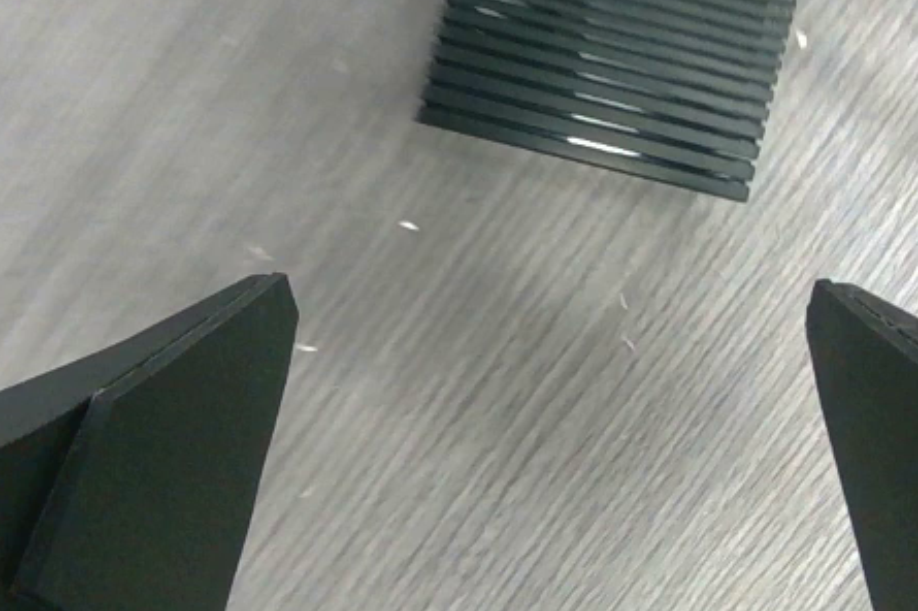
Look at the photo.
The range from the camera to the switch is 0.166 m.
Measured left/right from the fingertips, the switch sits 0.016 m to the right.
